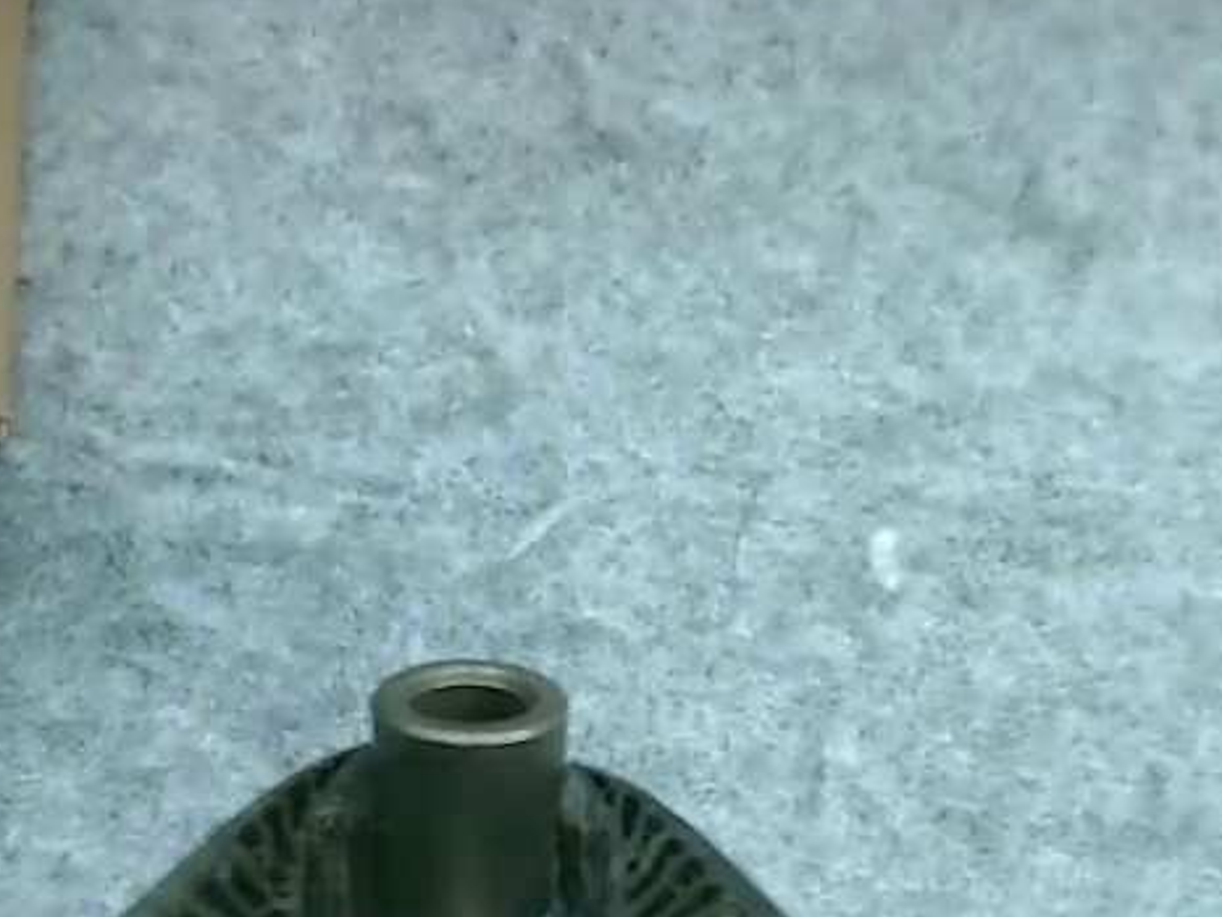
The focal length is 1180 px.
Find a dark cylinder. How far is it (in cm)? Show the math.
Position in the image: (471, 734)
Edge pixels: (379, 861), (555, 861)
Size in the image = 555 - 379 = 176 px
Actual size ≈ 1.6 cm
Distance = focal length · actual size / size in the image = 1180 · 1.6 / 176 = 10.7 cm
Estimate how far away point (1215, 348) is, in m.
0.187
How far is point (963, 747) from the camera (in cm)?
17.8
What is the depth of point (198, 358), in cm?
18.7
